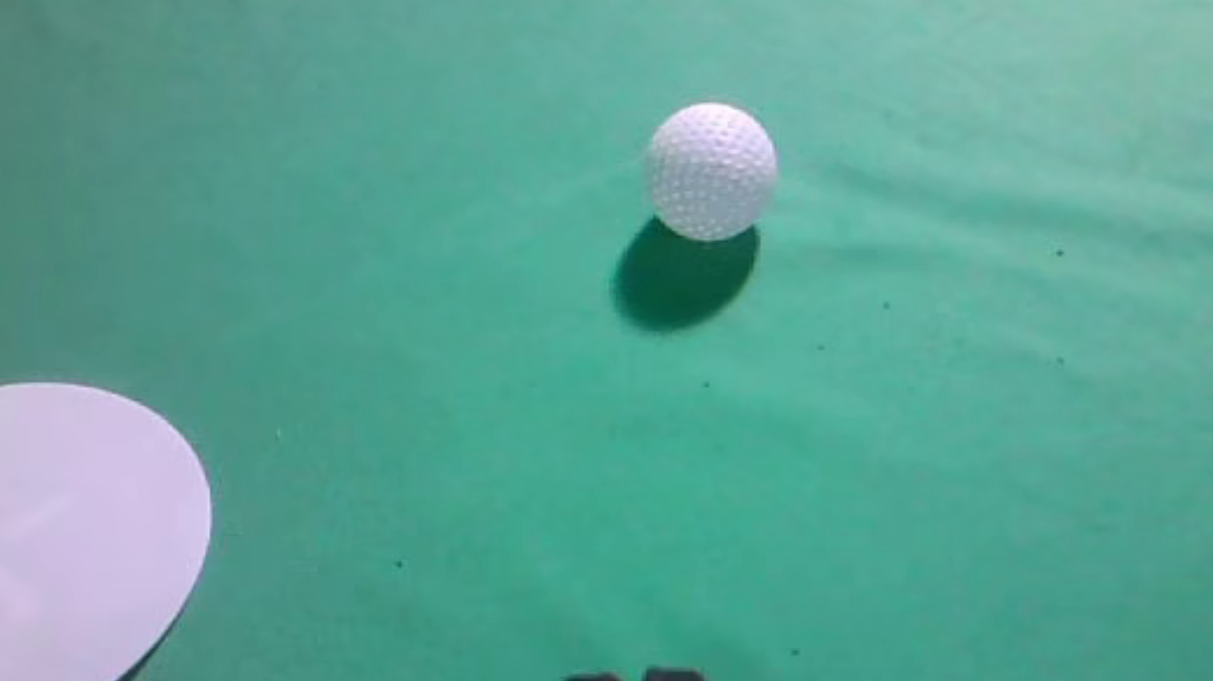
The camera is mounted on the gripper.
Operator: In the real world, how wide is the white dimpled golf ball?
Robot: 0.037 metres
Operator: Roughly how far is the white dimpled golf ball at (712, 159) from the white round plate at (38, 509) in the actual scene?
Robot: 0.211 metres
